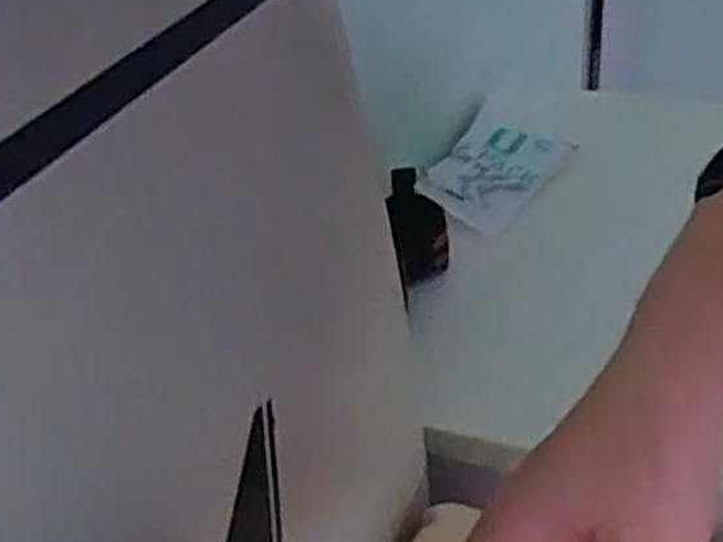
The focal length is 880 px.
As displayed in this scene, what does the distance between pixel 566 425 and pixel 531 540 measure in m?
0.04

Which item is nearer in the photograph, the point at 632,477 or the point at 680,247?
the point at 632,477

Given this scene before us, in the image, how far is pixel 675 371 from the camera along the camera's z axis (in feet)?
0.90

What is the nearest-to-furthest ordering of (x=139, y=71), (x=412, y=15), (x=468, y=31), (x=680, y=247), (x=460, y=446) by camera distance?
(x=139, y=71)
(x=680, y=247)
(x=460, y=446)
(x=412, y=15)
(x=468, y=31)

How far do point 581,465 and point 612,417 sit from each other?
0.70 inches

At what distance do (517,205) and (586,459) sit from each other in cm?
49.9

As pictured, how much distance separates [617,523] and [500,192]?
0.52 meters

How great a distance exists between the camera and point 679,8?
1381 mm

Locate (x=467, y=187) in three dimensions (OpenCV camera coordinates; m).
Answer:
(0.089, -0.071, 0.744)

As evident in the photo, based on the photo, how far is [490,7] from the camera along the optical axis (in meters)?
1.31

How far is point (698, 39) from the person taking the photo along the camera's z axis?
1392 millimetres

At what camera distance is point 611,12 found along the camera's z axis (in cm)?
138.4

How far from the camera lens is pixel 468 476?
1.733 ft

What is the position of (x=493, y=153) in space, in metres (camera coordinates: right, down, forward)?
(0.117, -0.104, 0.781)

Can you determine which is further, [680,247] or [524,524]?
[680,247]

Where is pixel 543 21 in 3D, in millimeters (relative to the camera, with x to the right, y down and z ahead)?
(301, -414, 1455)

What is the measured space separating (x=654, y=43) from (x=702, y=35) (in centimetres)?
7.8

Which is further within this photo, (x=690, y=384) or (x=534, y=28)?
(x=534, y=28)

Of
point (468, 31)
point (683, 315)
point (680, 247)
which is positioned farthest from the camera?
point (468, 31)

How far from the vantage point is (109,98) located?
0.786 feet

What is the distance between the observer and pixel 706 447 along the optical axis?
0.26 m

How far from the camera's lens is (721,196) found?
31.9 centimetres

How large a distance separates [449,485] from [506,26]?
3.359 ft
